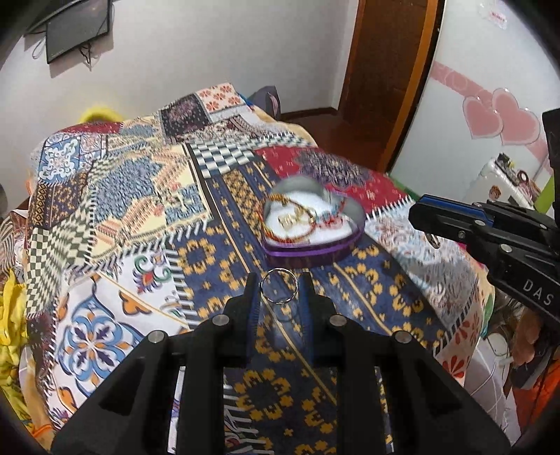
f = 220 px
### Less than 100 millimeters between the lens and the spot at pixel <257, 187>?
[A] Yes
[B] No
[B] No

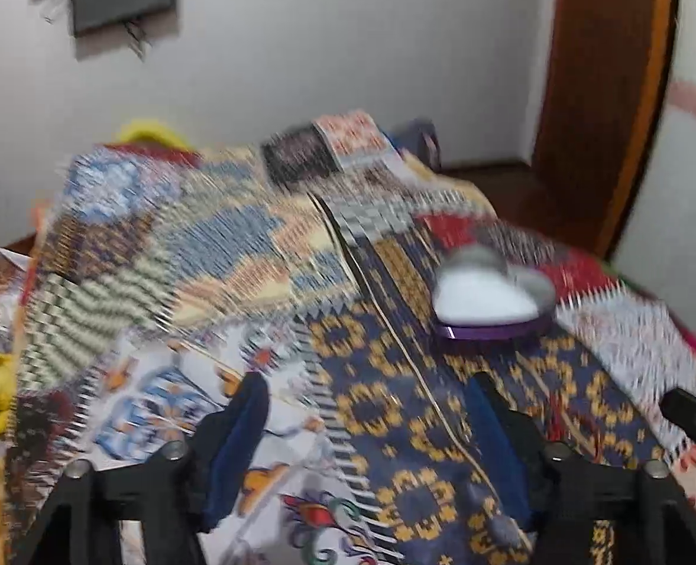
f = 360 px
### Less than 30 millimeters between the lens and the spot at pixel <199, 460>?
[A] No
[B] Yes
[A] No

